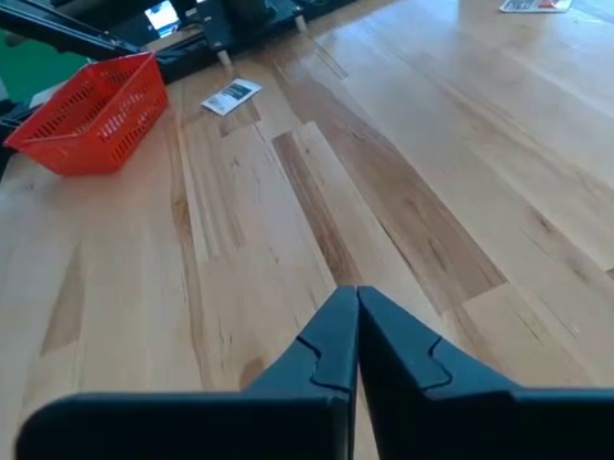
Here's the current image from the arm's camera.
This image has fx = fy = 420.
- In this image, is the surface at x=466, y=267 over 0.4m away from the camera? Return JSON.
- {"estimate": false}
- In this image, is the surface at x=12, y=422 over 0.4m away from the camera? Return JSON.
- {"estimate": false}
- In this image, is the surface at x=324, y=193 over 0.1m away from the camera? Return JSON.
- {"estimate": true}
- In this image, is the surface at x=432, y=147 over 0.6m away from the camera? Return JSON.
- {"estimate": false}
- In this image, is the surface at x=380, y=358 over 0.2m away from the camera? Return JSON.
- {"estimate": false}
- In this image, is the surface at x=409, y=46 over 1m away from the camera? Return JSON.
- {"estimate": false}
